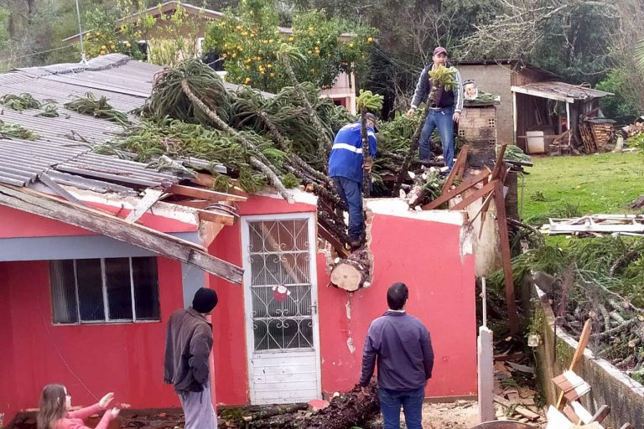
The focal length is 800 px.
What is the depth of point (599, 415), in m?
5.781
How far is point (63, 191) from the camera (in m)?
6.723
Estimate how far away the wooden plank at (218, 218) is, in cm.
749.6
